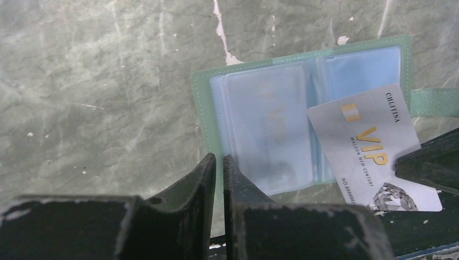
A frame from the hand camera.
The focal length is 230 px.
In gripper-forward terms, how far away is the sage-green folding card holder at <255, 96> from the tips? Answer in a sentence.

The approach depth from the fingertips to the sage-green folding card holder at <255, 96> is about 3.9 cm.

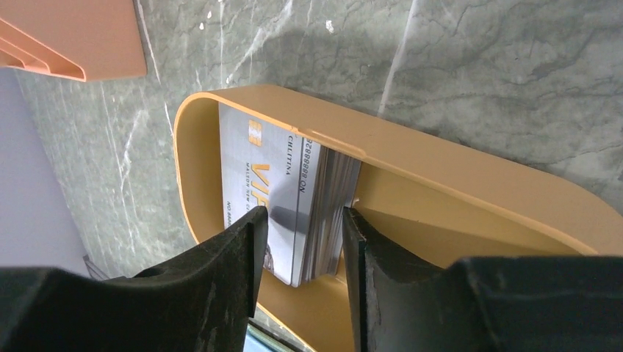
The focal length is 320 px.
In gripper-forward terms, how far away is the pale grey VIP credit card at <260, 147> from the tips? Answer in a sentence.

The approach depth from the fingertips to the pale grey VIP credit card at <260, 147> is about 1.6 cm.

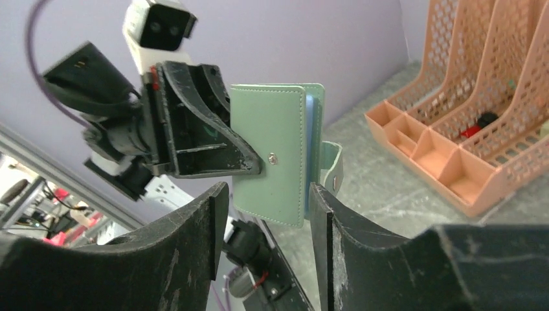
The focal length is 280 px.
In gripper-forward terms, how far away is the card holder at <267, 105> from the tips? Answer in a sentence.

The approach depth from the fingertips to the card holder at <267, 105> is about 7.3 cm.

